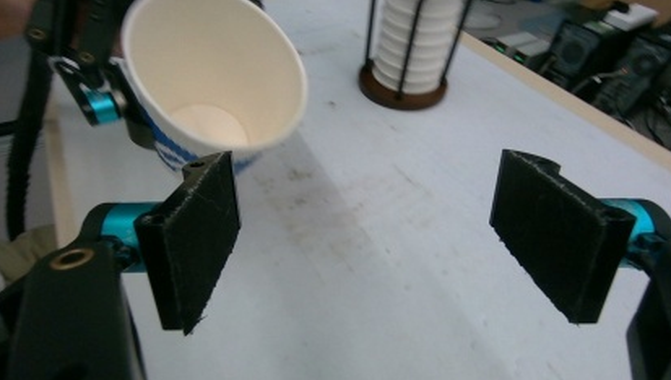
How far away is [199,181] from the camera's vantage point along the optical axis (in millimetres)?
85

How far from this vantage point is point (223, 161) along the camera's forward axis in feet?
0.329

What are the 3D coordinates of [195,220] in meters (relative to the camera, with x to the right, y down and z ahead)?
(-0.032, 0.007, 0.081)

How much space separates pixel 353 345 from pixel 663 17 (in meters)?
2.439

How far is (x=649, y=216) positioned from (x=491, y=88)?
1.314 ft

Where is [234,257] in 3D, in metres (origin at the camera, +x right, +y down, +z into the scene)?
(-0.074, 0.050, 0.261)

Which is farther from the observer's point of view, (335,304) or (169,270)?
(335,304)

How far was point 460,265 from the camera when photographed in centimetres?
26.6

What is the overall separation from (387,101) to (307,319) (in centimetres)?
25.3

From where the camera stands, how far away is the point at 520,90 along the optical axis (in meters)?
0.437

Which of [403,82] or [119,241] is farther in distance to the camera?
[403,82]

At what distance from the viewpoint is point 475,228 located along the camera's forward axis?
0.949 ft

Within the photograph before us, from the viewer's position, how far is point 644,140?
1.250 ft

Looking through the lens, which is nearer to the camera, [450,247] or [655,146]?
[450,247]

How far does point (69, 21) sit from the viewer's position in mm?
180

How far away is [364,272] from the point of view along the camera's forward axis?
258mm

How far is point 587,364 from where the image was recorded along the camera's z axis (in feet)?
0.730

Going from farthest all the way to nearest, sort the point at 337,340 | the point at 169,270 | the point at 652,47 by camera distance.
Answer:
1. the point at 652,47
2. the point at 337,340
3. the point at 169,270

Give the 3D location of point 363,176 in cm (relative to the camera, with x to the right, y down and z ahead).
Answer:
(2.5, -1.2, 32.2)

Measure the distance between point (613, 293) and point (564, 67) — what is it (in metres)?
1.473

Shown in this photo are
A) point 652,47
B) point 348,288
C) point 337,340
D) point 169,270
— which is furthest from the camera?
point 652,47

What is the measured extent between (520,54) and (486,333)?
5.670 feet

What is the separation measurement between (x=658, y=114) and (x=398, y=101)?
5.856ft
